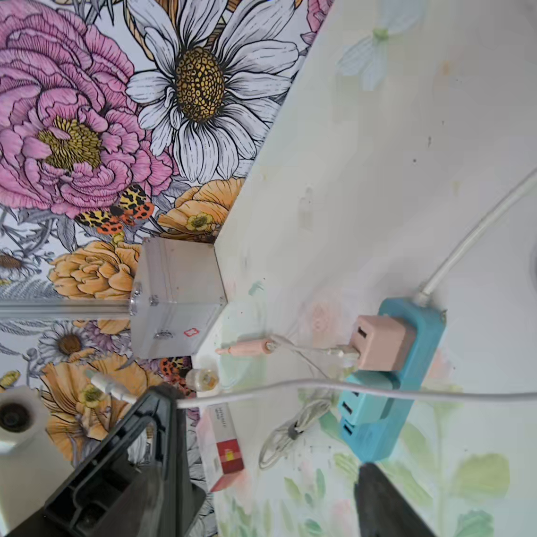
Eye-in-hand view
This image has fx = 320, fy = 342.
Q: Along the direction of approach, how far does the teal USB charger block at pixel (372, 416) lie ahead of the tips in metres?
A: about 0.150 metres
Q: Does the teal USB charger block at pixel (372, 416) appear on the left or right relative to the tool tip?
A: right
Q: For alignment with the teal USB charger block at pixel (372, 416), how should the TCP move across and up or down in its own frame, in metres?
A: right 0.101 metres / down 0.131 metres
